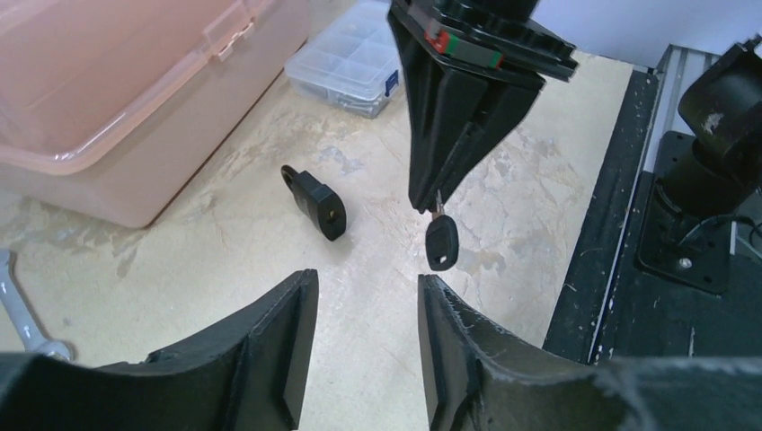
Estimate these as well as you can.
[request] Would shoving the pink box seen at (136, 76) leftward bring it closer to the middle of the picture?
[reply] No
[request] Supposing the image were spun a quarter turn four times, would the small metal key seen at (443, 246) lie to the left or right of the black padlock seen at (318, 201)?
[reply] Right
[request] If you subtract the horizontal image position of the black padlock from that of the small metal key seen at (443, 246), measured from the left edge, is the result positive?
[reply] Yes
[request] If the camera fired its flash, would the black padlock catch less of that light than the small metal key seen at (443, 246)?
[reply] Yes
